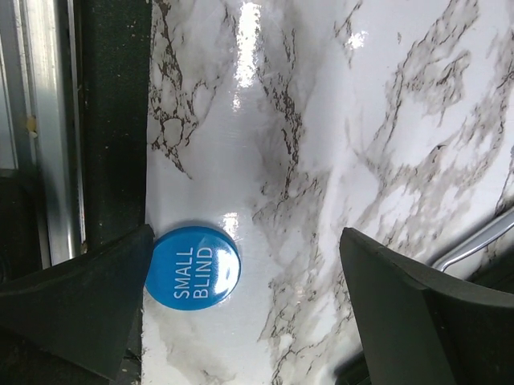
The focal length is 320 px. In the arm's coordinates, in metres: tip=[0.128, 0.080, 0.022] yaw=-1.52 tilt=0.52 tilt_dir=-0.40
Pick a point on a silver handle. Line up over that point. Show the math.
Silver handle: pixel (468, 248)
Going straight down, the gripper lands at: (239, 221)
Error right in the image ≈ 0.143 m
Error up in the image ≈ -0.032 m
Image right, in the arm's axes = (cos(yaw), sin(yaw)) = (cos(-1.52), sin(-1.52)) = (0.051, -0.999)
Image up, in the arm's axes = (-sin(yaw), cos(yaw)) = (0.999, 0.051)
Move = error right · image right + error up · image up = 0.143 · (0.051, -0.999) + (-0.032) · (0.999, 0.051) = (-0.025, -0.144) m
New position = tip + move = (0.128, 0.080) + (-0.025, -0.144) = (0.103, -0.064) m
Length of the move = √((-0.025)² + (-0.144)²) = 0.146 m
Lined up before moving (within 0.02 m)? 0.146 ≥ 0.02, so no
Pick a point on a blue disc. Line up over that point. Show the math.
Blue disc: pixel (195, 268)
Going straight down, the gripper lands at: (239, 221)
Error right in the image ≈ -0.025 m
Error up in the image ≈ -0.022 m
Image right, in the arm's axes = (cos(yaw), sin(yaw)) = (cos(-1.52), sin(-1.52)) = (0.051, -0.999)
Image up, in the arm's axes = (-sin(yaw), cos(yaw)) = (0.999, 0.051)
Move = error right · image right + error up · image up = -0.025 · (0.051, -0.999) + (-0.022) · (0.999, 0.051) = (-0.023, 0.024) m
New position = tip + move = (0.128, 0.080) + (-0.023, 0.024) = (0.105, 0.104) m
Length of the move = √((-0.023)² + 0.024²) = 0.033 m
Lined up before moving (within 0.02 m)? 0.033 ≥ 0.02, so no
